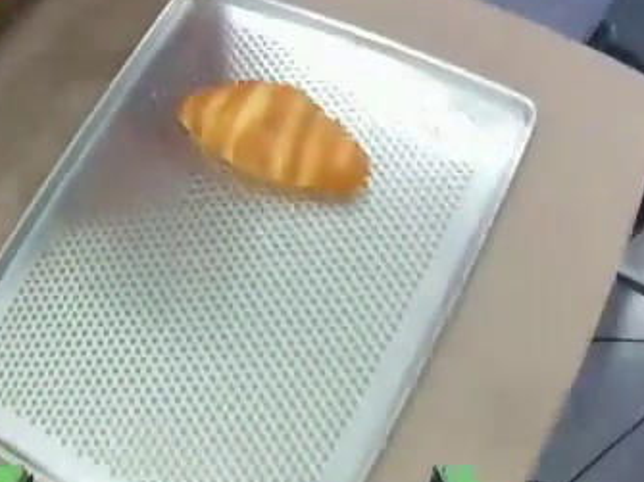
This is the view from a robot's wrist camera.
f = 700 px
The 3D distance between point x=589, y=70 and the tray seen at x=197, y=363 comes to 381 mm.
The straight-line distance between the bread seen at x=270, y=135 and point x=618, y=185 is 261 mm.
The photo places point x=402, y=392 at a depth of 442 mm.
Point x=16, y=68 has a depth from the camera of 550 mm.
